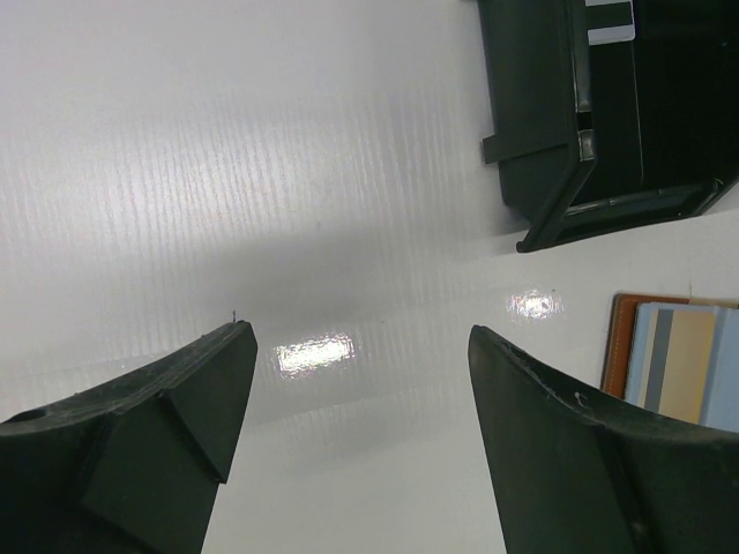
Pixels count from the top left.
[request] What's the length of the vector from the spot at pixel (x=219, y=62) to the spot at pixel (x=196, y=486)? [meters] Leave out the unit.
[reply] 0.192
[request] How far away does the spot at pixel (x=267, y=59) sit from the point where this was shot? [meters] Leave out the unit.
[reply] 0.220
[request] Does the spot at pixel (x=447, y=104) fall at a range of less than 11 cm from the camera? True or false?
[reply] false
